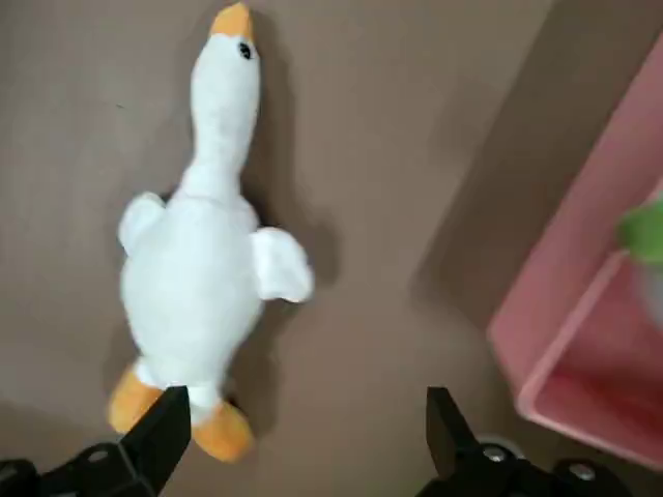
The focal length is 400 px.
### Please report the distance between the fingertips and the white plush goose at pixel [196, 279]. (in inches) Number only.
5.8

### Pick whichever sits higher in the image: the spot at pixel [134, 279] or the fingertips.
the spot at pixel [134, 279]

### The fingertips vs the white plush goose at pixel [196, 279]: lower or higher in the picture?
lower

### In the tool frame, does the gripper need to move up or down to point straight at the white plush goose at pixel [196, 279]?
up

